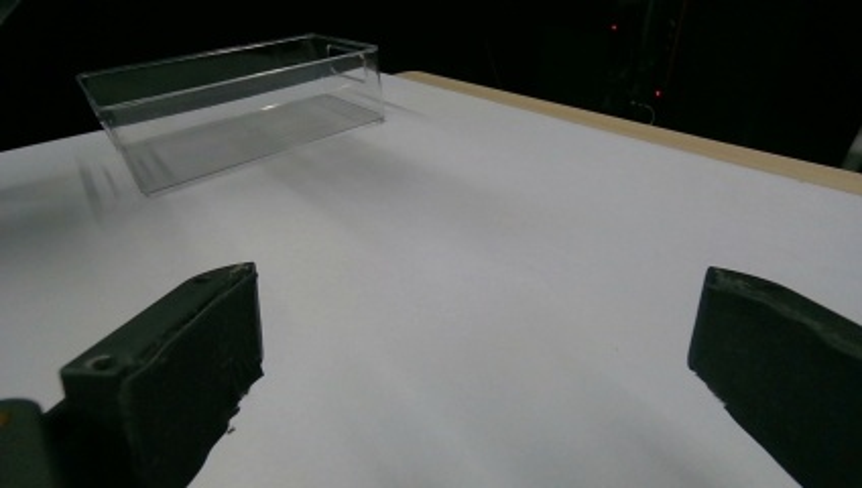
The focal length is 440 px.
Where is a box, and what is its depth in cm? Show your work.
Position in the image: (202, 112)
Opposite edges: (108, 135), (380, 88)
Apparent span = √((380 - 108)² + (135 - 88)²) = 276 px
Real span ≈ 25.0 cm
Distance = focal length × real span / apparent span = 440 × 25.0 / 276 = 39.9 cm
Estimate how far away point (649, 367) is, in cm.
19.8
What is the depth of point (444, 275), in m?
0.262
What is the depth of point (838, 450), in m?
0.065
